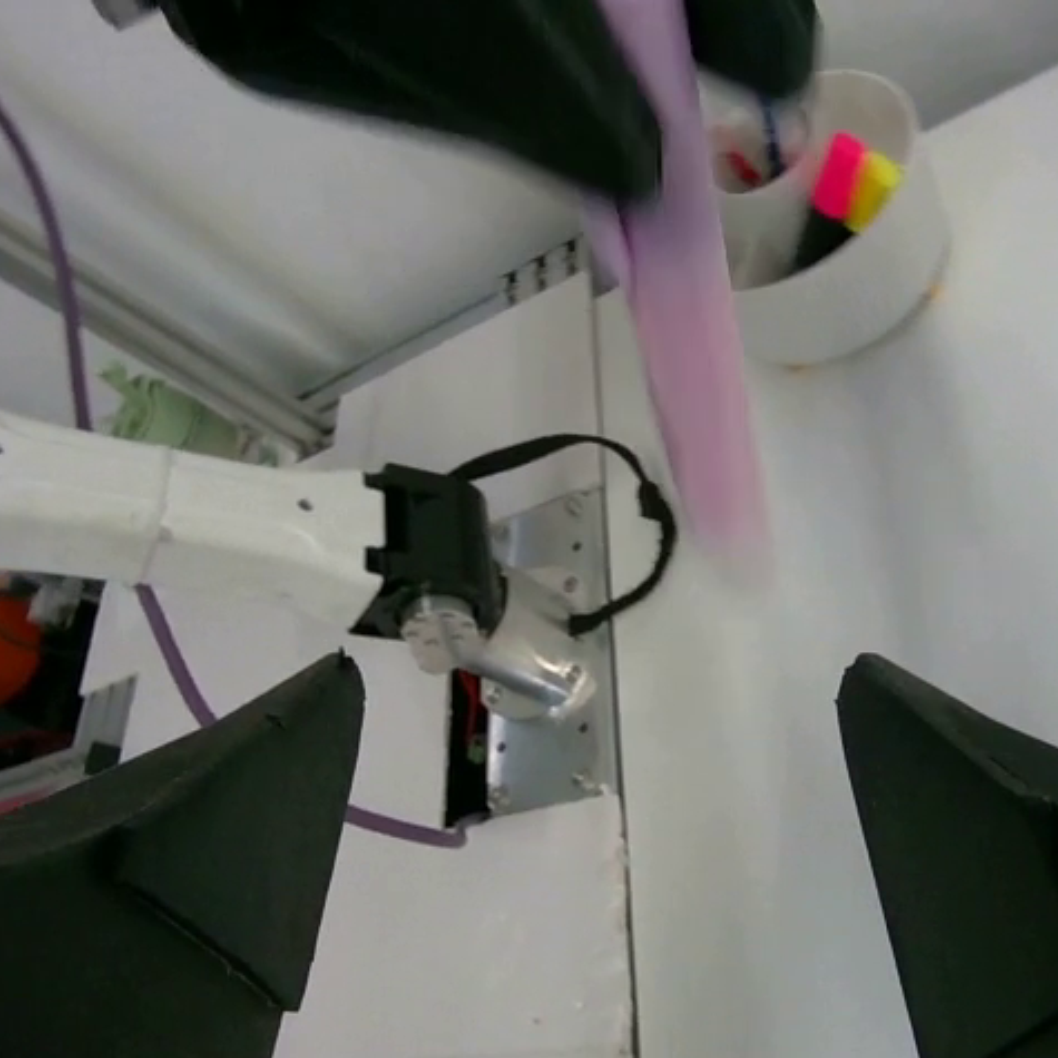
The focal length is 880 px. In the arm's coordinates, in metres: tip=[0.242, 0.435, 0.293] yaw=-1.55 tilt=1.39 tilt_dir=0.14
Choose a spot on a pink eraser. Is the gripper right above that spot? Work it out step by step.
Pink eraser: pixel (836, 183)
Going straight down, the gripper lands at: (978, 880)
Gap right in the image: about 0.017 m (measured in the arm's xy plane; from this camera angle, the point appears left of the landing spot)
Gap up in the image: about 0.308 m
Image right, in the arm's axes = (cos(yaw), sin(yaw)) = (cos(-1.55), sin(-1.55)) = (0.021, -1.000)
Image up, in the arm's axes = (-sin(yaw), cos(yaw)) = (1.000, 0.021)
Move = gap right * image right + gap up * image up = 0.017 * (0.021, -1.000) + 0.308 * (1.000, 0.021) = (0.308, -0.011) m
New position = tip + move = (0.242, 0.435) + (0.308, -0.011) = (0.550, 0.424) m
Distance to move = sqrt(0.308^2 + (-0.011)^2) = 0.308 m
Lined up (within 0.02 m)? 0.308 >= 0.02, so no
